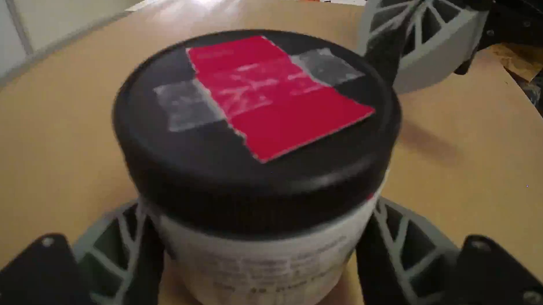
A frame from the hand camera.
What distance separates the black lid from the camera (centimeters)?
5.1 cm

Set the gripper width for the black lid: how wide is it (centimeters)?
6.2 cm

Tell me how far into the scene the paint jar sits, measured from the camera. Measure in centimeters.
5.9 cm

